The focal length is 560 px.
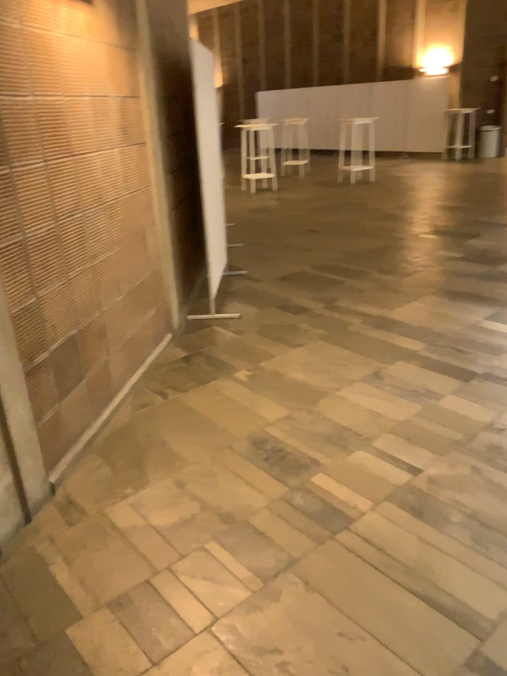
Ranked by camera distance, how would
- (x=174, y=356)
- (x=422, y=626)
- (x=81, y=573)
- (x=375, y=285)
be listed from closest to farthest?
(x=422, y=626), (x=81, y=573), (x=174, y=356), (x=375, y=285)

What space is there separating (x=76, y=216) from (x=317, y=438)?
1542 mm

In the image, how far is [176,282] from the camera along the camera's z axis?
163 inches

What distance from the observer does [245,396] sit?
3.14 meters

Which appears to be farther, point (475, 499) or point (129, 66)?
point (129, 66)

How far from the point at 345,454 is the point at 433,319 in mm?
1860

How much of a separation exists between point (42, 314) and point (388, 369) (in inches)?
78.3

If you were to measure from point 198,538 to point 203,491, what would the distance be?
0.29 m

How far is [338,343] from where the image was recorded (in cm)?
375

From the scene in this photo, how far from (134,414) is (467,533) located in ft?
5.70

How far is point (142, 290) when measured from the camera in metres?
3.43

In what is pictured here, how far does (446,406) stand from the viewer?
2912mm

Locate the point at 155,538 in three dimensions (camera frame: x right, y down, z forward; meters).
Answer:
(-0.38, 0.77, 2.13)

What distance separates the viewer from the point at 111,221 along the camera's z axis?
2969 millimetres

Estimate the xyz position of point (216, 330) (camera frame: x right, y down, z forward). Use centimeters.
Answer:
(-28, -4, 407)

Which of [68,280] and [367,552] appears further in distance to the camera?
[68,280]

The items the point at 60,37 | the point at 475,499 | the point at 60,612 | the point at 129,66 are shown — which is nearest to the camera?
the point at 60,612

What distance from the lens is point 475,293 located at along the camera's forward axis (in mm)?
4547

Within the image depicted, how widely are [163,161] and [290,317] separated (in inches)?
57.4

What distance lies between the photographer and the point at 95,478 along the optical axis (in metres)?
2.50

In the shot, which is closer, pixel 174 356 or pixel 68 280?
pixel 68 280

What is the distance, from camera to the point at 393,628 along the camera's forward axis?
5.60 feet

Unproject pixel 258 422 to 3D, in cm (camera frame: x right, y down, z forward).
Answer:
(2, 44, 288)
